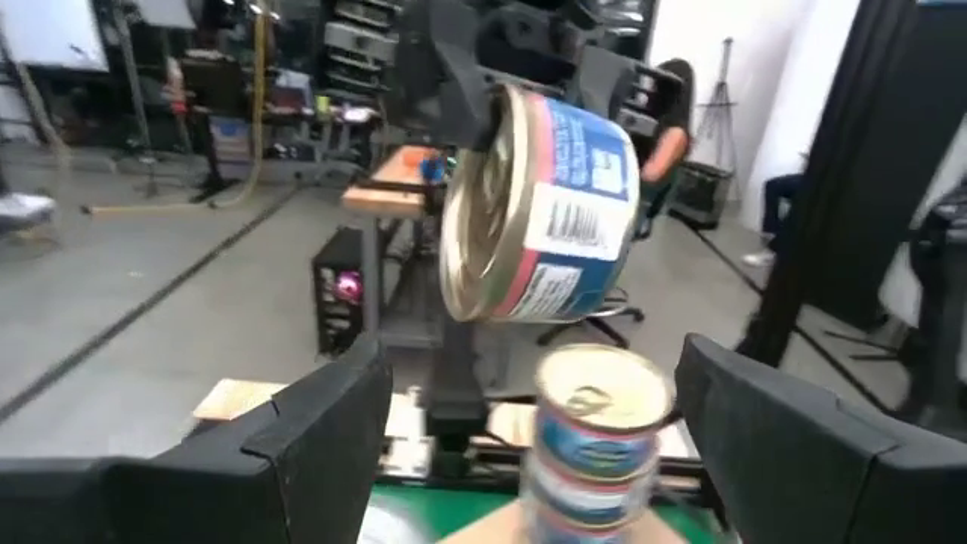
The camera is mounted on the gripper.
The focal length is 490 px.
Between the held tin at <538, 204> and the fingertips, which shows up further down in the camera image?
The fingertips.

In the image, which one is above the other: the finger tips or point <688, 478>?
The finger tips.

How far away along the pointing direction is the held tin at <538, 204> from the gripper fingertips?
About 5.5 cm.

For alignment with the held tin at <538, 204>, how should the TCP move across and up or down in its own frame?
Right 0.5 cm; up 2.4 cm.

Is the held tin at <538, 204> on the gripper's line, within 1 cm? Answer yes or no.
No.

